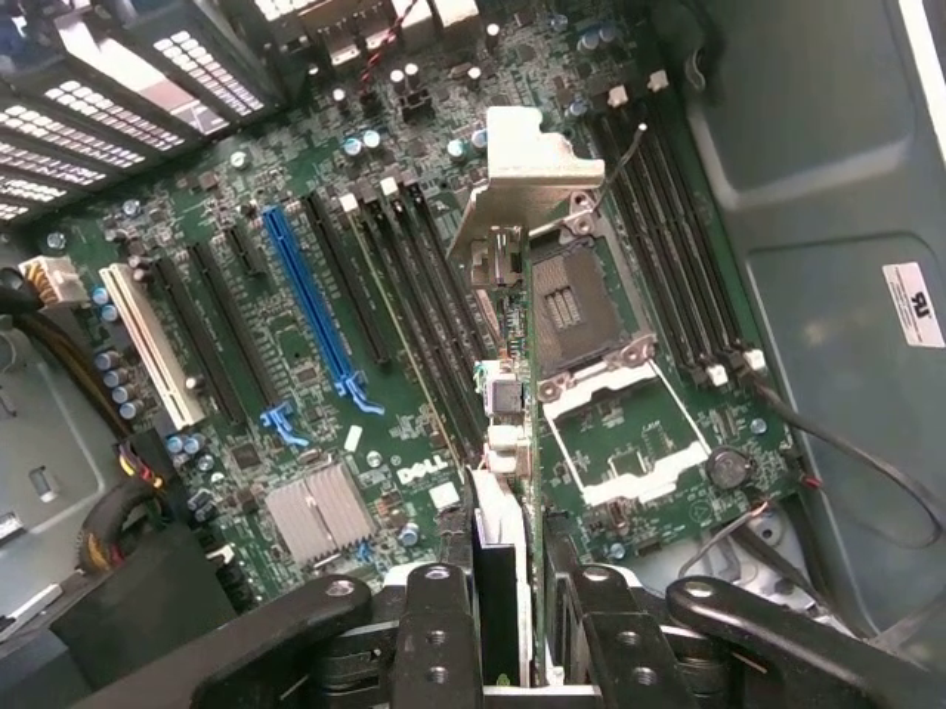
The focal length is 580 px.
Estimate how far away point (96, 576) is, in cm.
23.2
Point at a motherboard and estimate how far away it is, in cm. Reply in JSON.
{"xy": [284, 318], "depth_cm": 29.6}
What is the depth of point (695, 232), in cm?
29.3
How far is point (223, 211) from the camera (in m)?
0.29
